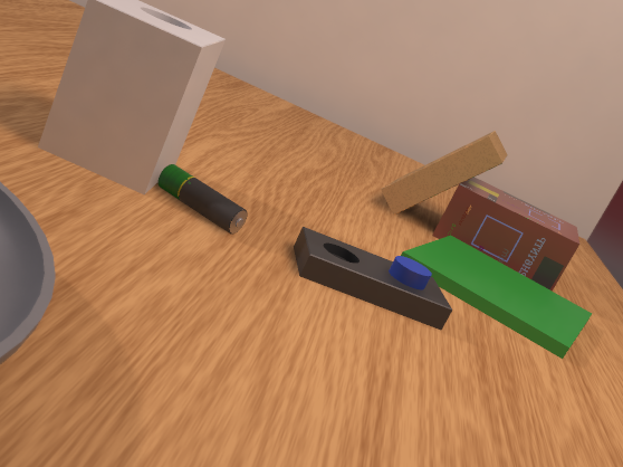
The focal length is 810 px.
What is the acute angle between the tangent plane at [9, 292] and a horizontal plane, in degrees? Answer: 40
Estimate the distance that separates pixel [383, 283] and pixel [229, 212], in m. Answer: 0.082
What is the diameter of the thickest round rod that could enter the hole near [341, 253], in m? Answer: 0.020
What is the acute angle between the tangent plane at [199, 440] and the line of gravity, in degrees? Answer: 90
